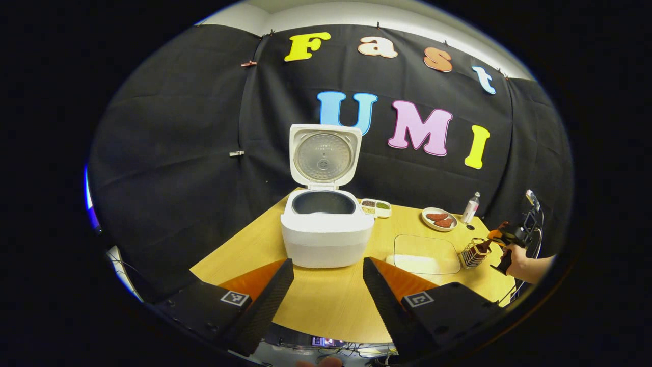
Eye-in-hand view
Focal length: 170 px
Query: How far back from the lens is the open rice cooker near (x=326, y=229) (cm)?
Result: 33.6 centimetres, roughly.
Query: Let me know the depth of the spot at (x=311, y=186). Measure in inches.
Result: Estimated at 23.6 inches.
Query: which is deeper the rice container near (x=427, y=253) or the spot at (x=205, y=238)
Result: The spot at (x=205, y=238) is farther.
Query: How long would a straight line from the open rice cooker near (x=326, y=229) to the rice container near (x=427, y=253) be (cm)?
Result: Around 41.6 centimetres.
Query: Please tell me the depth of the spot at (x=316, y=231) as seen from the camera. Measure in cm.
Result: The camera is 33.2 centimetres from the spot at (x=316, y=231).
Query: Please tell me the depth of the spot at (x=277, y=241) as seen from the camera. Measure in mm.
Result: 505 millimetres from the camera.
